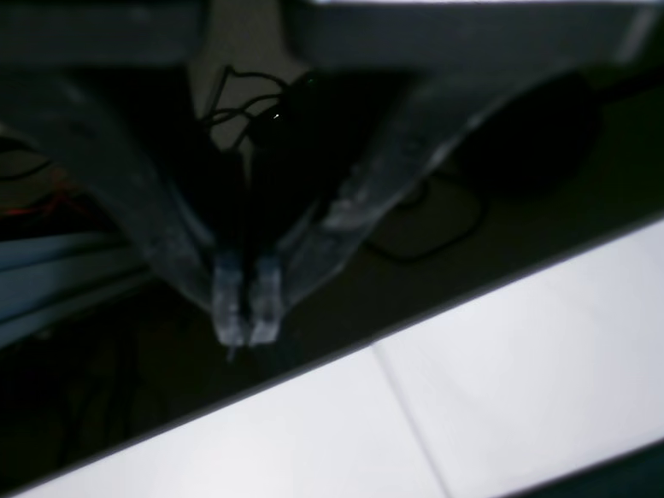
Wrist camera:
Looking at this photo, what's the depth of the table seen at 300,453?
Somewhere near 169 mm.
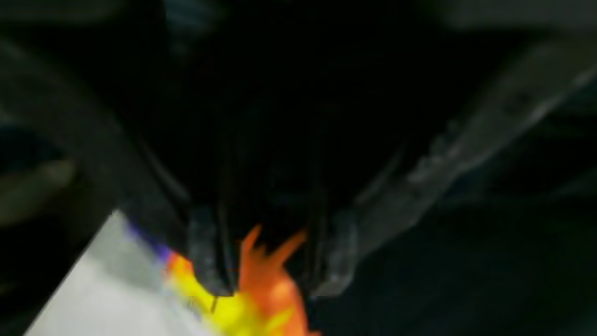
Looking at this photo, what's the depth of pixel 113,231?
Somewhere near 273 mm.
